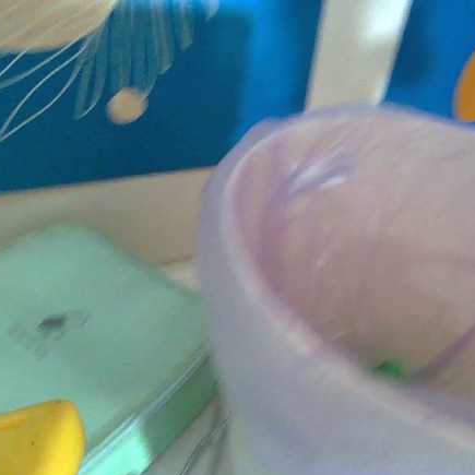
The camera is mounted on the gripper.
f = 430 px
Q: If you faced the camera, which of your ears, right or left, would be farther from the mint box @ x=38, y=329?
A: Left.
Q: Quick one, camera's view: which side of the pink liner @ x=408, y=251 is closer to the gripper, right or left?
A: Left.
Q: If this photo were rotated a quarter turn clockwise, which part would the pink liner @ x=408, y=251 end up in, bottom or top?
A: Bottom.
